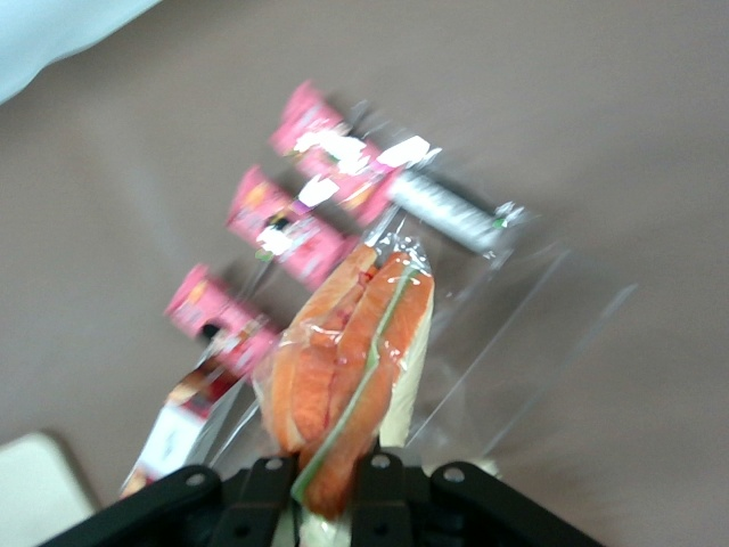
What is the Euclidean distance between the sandwich at [354, 354] and the spot at [539, 266]? A rough figure will do.
Approximately 324mm.
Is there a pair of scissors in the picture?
No, there isn't.
Using depth, how far is the spot at [678, 229] from the spot at [468, 219]? A rough figure will do.
~236mm
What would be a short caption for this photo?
Gripper reaching for wrapped snacks
Tell me the distance between the camera and the sandwich at [354, 354]. A rough figure will do.
The depth is 137mm.
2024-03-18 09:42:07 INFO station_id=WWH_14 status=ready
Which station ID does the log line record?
The log line records station ID WWH_14.
the depth at the spot at [114, 394]? A rough figure will do.
The depth is 536mm.
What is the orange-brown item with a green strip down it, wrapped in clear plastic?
A wrapped sandwich or filled roll
